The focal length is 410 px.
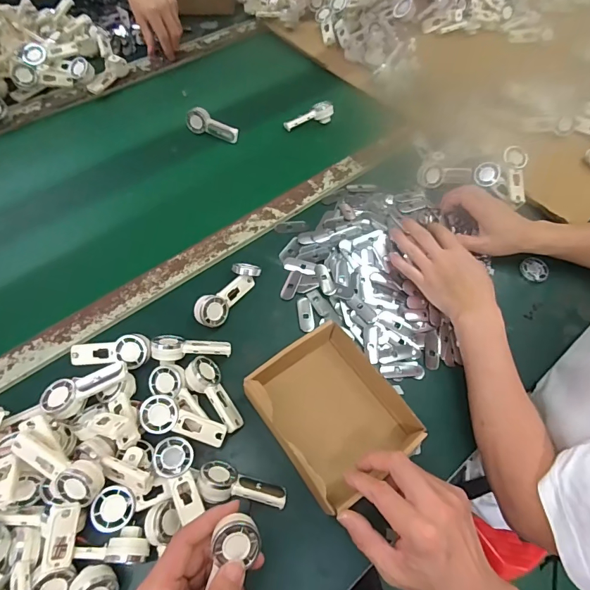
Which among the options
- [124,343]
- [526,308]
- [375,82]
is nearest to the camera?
[124,343]

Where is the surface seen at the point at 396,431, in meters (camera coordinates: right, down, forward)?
(0.122, 0.164, 0.484)

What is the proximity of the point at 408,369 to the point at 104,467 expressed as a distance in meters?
0.368

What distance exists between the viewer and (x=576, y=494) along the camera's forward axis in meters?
0.357

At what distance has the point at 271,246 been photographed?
602mm

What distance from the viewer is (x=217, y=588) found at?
12.19 inches

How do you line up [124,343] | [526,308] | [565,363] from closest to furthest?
[124,343] → [565,363] → [526,308]

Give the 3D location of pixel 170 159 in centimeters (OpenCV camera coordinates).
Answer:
(-21.5, -23.5, 70.2)

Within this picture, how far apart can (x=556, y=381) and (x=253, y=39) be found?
0.865 meters

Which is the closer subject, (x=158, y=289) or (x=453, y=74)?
(x=158, y=289)

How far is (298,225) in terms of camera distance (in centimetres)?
62.2

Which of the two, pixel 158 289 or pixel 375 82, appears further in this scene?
pixel 375 82

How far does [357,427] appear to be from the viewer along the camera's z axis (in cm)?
48.7

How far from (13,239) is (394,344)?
0.582 metres

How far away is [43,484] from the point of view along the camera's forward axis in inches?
16.04

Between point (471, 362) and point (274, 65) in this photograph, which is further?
point (274, 65)

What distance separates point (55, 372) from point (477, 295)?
52.3 centimetres

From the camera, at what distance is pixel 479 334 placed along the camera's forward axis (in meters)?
0.483

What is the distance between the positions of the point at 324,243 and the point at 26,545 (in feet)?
1.573

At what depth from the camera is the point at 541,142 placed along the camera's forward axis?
70.9cm

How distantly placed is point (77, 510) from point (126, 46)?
86.5cm

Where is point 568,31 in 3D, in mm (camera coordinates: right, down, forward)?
(568, -547, 841)

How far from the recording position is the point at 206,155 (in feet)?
2.344
